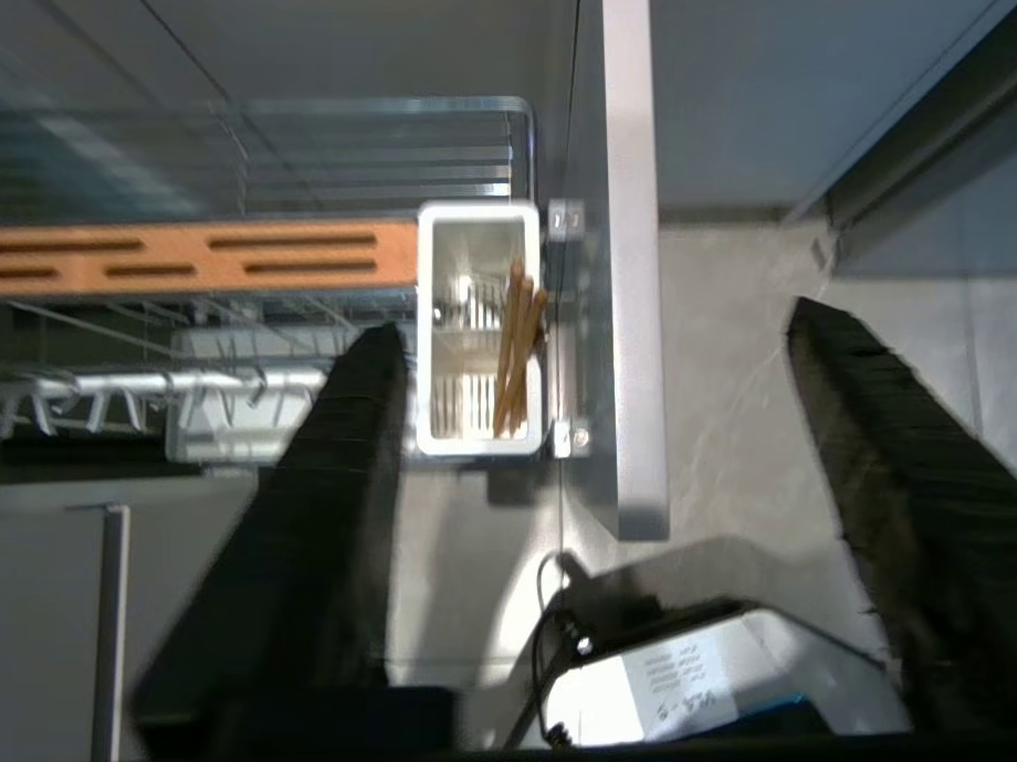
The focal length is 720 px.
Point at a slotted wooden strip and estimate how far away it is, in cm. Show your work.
Pixel: (227, 255)
Edges: (148, 225), (150, 293)
Apparent span = sqrt((150 - 148)^2 + (293 - 225)^2) = 68 px
True span: about 4.6 cm
Depth = focal length * true span / apparent span = 720 * 4.6 / 68 = 48.7 cm
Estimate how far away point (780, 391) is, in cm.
101.0
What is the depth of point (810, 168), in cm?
83.6
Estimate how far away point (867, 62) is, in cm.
62.3
